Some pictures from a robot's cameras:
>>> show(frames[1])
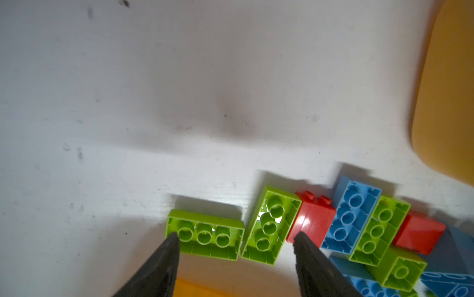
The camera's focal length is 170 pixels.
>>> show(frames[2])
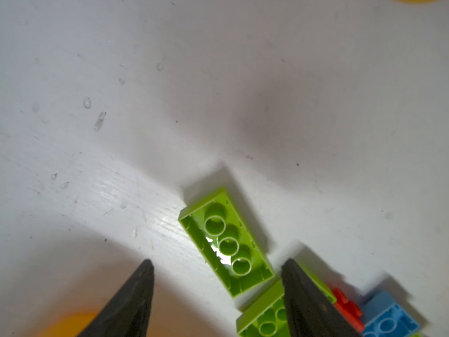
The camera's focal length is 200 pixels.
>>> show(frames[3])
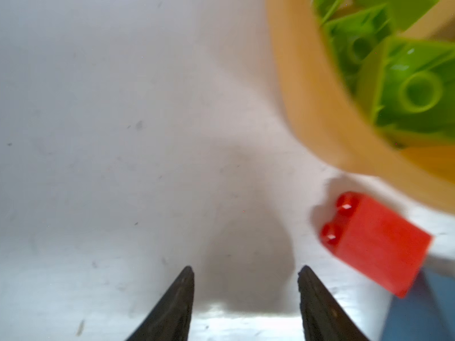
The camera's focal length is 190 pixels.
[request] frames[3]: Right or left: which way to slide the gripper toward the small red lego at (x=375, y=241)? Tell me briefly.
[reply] Right!
